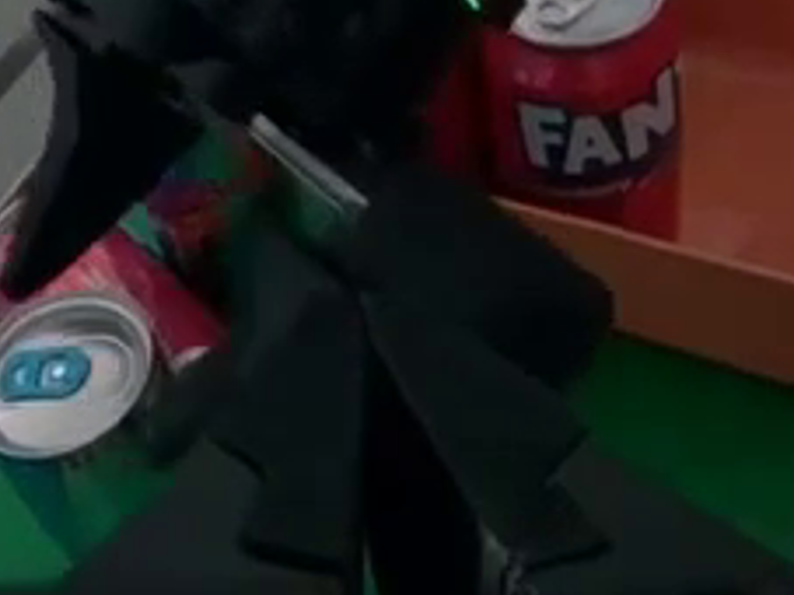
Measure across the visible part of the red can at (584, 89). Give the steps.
Physical size ≈ 6.0 cm
Edge pixels: (487, 89), (676, 89)
Size in pixels = 676 − 487 = 189 px
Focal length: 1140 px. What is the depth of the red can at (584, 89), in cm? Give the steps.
Distance = focal length × physical size ÷ size in pixels = 1140 × 6.0 ÷ 189 = 36.2 cm
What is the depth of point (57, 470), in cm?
28.3
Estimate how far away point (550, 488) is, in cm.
6.7
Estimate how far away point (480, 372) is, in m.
0.084
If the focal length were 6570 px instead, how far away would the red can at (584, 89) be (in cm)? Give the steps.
Distance = focal length × physical size ÷ size in pixels = 6570 × 6.0 ÷ 189 = 208.6 cm
